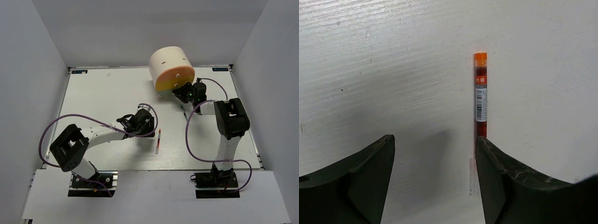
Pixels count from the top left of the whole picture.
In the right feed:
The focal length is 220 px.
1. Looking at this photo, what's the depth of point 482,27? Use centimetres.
17.7 cm
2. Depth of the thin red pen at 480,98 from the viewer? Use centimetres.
18.7 cm
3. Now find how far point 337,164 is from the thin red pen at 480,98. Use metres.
0.126 m
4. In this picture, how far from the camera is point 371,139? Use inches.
6.8 in
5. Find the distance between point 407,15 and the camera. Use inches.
6.1 in
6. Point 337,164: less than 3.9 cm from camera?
no
